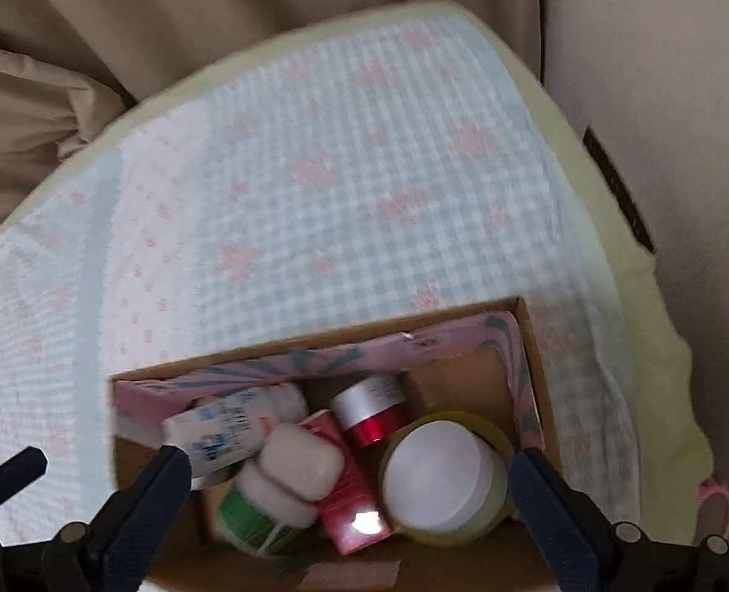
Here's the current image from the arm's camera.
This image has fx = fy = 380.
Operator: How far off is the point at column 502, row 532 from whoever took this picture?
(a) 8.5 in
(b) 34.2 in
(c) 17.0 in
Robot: (a) 8.5 in
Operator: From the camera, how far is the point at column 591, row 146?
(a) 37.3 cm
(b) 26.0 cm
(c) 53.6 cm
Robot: (c) 53.6 cm
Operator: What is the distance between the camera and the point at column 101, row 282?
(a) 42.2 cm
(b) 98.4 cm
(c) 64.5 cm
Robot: (a) 42.2 cm
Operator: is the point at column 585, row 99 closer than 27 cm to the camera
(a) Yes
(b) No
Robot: (b) No
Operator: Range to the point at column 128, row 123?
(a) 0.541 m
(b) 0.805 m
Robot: (a) 0.541 m
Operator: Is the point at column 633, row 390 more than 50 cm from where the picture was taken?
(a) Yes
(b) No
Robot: (b) No
